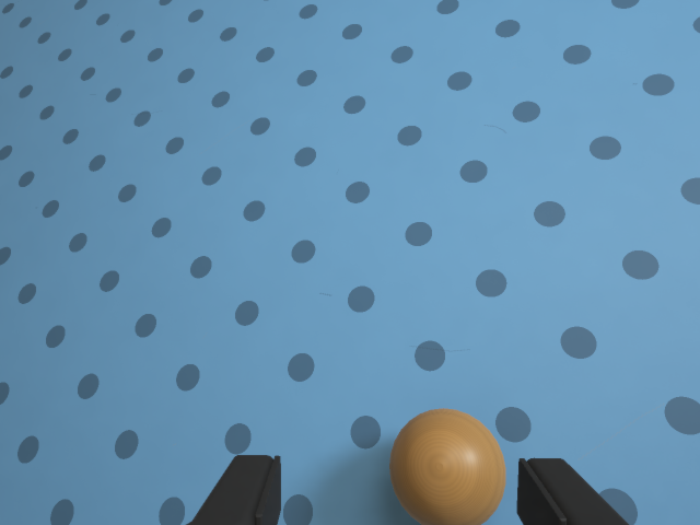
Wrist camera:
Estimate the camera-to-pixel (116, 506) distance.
Around 235 mm.
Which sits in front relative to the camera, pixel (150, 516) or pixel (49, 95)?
Pixel (150, 516) sits closer.
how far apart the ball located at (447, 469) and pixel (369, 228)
About 132 mm.
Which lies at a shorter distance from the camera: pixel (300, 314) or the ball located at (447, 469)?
That would be the ball located at (447, 469).
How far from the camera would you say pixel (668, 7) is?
Roughly 259 mm from the viewpoint.
